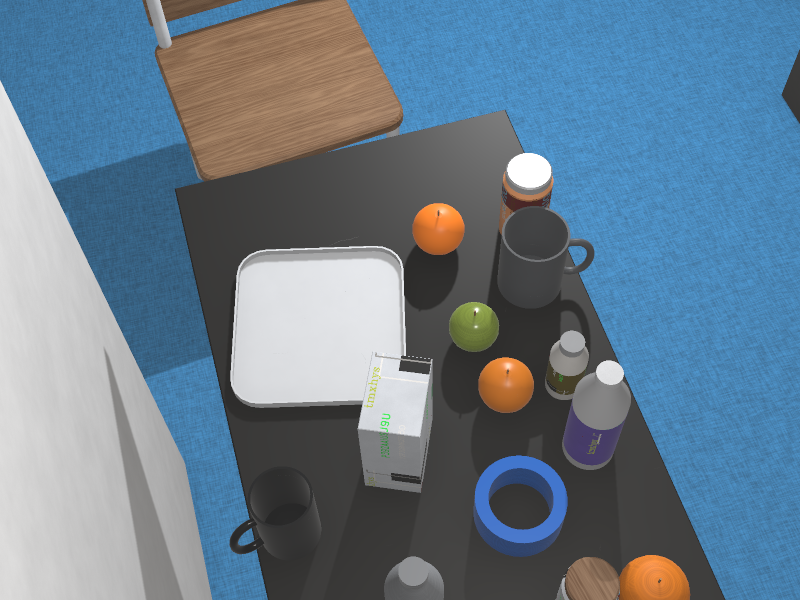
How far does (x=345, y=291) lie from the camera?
148.5 centimetres

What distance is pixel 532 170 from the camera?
55.97 inches

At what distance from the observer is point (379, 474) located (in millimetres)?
1304

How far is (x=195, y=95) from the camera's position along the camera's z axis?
90.41 inches

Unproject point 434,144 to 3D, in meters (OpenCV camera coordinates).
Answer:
(0.051, -0.230, 1.619)

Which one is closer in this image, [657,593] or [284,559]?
[657,593]

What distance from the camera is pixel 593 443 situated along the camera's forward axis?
127.8 centimetres

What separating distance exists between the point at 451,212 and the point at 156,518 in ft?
2.249

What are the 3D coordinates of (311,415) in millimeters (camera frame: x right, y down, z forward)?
(-112, 147, 1392)

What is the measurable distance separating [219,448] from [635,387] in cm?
92.4

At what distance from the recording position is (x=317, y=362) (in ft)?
4.687

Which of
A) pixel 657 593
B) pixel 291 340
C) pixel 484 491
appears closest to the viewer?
pixel 657 593

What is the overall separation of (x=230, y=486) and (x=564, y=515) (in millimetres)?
1206

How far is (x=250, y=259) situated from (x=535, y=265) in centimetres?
40.1

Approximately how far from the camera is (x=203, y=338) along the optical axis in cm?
252.0

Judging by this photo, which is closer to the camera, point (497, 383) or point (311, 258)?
point (497, 383)

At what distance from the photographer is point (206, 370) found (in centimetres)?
247.6

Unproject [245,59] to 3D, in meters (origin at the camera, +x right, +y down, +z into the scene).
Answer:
(-0.331, -0.515, 2.347)

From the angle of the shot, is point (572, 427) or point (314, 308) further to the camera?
point (314, 308)

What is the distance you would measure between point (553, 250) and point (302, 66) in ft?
3.437

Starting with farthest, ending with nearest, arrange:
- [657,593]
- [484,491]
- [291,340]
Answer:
[291,340] → [484,491] → [657,593]

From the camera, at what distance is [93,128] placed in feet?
9.377

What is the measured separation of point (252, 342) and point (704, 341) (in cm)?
136.5
